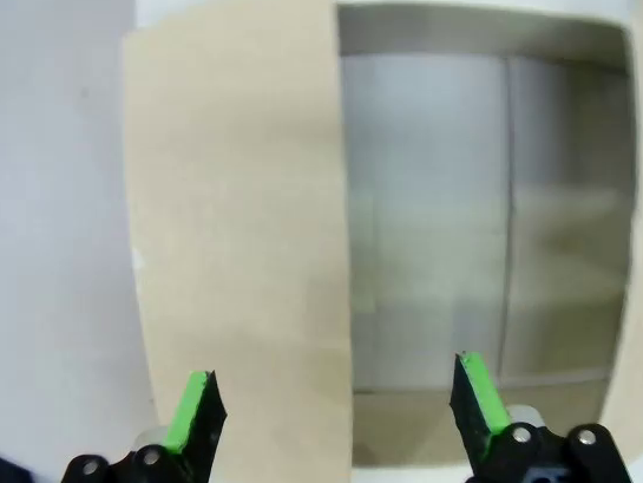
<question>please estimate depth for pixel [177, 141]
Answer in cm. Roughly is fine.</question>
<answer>~19 cm</answer>
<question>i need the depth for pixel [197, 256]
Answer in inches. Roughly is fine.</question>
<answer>~8 in</answer>
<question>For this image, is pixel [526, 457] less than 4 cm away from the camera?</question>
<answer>no</answer>
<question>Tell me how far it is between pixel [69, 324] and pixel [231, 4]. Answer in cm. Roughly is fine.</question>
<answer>~32 cm</answer>
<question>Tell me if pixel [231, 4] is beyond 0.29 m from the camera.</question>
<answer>no</answer>
